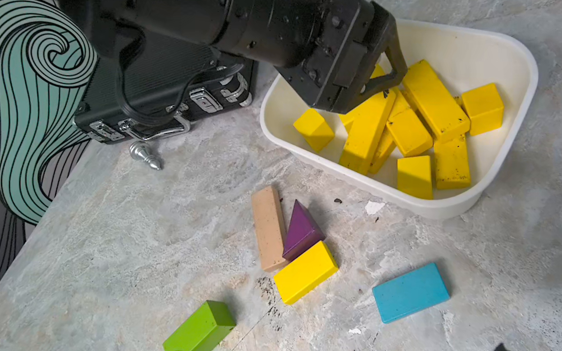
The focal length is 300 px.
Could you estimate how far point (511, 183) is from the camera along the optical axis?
0.246m

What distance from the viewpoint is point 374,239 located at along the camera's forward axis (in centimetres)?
28.7

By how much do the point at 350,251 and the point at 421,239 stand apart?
0.228 feet

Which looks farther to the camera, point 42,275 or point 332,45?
point 42,275

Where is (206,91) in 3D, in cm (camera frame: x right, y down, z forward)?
(-9.4, -10.3, 43.5)

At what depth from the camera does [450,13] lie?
359mm

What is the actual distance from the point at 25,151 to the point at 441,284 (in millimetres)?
698

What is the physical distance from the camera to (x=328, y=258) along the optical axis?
0.941 feet

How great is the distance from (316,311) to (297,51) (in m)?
0.216

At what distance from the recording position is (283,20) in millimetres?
178

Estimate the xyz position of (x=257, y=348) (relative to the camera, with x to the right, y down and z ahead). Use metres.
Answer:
(-0.021, 0.160, 0.298)

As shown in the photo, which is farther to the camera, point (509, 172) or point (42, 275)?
point (42, 275)

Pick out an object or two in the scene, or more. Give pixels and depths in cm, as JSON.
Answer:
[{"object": "white tub", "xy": [467, 46], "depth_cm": 26.7}]

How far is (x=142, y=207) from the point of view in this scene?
477 millimetres

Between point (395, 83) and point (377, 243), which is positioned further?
point (377, 243)

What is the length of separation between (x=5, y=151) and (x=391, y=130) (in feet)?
2.104

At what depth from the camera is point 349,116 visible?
0.324 m

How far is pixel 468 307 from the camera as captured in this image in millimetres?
224
